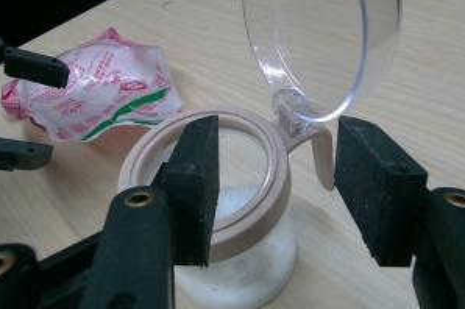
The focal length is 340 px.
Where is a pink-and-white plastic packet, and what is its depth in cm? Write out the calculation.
Location: (119, 91)
Edge pixels: (41, 125), (163, 59)
Size in the image = sqrt((163 - 41)**2 + (125 - 59)**2) = 139 px
Physical size ~ 11.1 cm
Distance from the camera = focal length * physical size / size in the image = 340 * 11.1 / 139 = 27.2 cm
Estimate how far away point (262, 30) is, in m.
0.162
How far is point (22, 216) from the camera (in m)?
0.264
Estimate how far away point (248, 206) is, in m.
0.137
